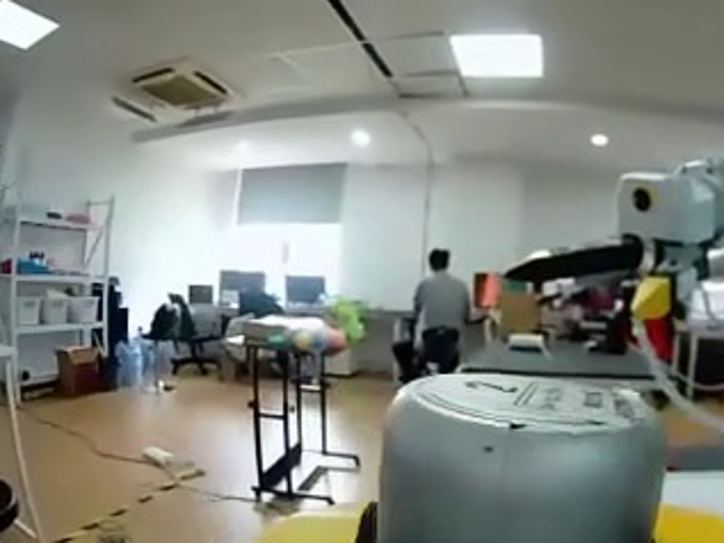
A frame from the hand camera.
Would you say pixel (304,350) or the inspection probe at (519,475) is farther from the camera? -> pixel (304,350)
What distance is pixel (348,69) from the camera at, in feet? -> 11.6
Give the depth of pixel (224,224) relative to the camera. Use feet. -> 19.5
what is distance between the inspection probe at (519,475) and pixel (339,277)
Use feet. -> 16.4
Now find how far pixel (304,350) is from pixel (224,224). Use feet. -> 14.1
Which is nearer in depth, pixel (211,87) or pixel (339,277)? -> pixel (211,87)
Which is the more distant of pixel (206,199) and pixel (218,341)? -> pixel (206,199)
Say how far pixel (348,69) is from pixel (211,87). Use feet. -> 4.1
